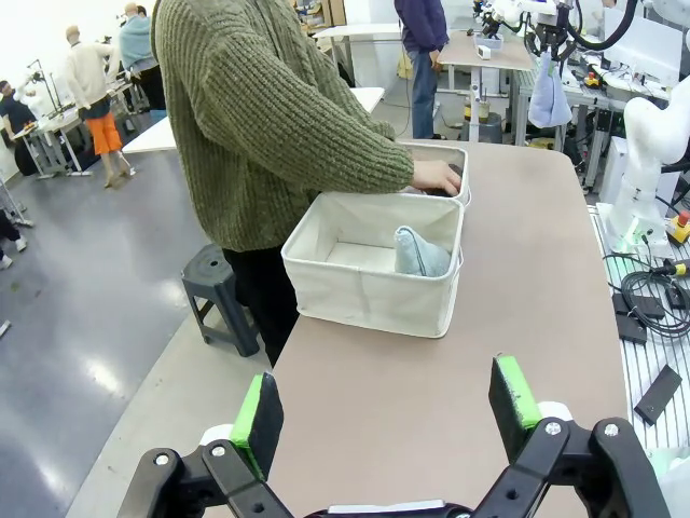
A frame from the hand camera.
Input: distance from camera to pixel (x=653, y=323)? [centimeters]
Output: The camera is 69.8 centimeters from pixel (x=653, y=323).
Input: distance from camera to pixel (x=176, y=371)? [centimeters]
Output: The camera is 170.1 centimeters from pixel (x=176, y=371).
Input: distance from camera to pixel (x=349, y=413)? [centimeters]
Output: The camera is 56.0 centimeters from pixel (x=349, y=413).
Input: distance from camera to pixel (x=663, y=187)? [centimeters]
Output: The camera is 173.2 centimeters from pixel (x=663, y=187).
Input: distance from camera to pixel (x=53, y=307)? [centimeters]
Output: The camera is 214.3 centimeters from pixel (x=53, y=307).
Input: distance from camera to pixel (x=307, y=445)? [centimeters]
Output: The camera is 52.9 centimeters from pixel (x=307, y=445).
